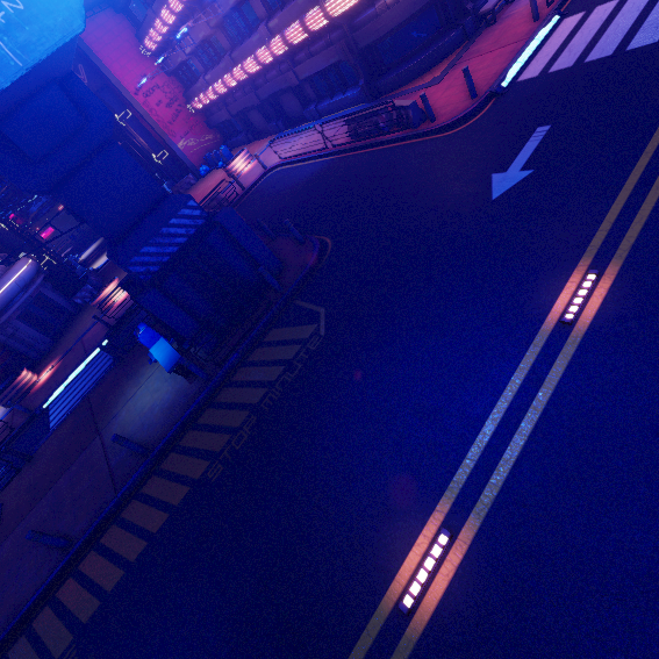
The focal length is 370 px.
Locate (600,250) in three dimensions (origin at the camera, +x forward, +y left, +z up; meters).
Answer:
(6.76, -5.04, 1.47)

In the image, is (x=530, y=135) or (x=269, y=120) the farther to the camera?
(x=269, y=120)

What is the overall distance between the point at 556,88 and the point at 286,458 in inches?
507

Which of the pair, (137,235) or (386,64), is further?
(386,64)

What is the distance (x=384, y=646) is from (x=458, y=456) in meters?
2.76

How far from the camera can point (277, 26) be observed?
64.4ft

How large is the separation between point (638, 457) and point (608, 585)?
157 cm

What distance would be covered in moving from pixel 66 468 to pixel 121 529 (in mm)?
5048

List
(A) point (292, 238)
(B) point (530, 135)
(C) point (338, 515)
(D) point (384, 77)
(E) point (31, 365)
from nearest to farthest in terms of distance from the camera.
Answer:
(C) point (338, 515) < (B) point (530, 135) < (A) point (292, 238) < (D) point (384, 77) < (E) point (31, 365)

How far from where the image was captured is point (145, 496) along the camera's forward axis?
9.96 m

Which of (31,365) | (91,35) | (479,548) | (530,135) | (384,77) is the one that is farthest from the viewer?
(91,35)

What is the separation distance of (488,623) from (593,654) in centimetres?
107

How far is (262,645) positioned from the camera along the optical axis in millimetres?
5939

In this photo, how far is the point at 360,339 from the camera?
353 inches

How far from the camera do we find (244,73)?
23.4 m

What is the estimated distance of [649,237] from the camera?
637cm

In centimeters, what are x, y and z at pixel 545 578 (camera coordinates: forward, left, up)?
(449, -264, -302)

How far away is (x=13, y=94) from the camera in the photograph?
744 centimetres

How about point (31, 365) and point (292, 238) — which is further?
point (31, 365)

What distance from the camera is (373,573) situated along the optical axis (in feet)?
18.5

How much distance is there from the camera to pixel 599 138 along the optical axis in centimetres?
855

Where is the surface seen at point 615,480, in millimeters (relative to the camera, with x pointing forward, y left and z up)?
(4662, -3645, -1919)

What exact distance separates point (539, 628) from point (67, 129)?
43.5ft
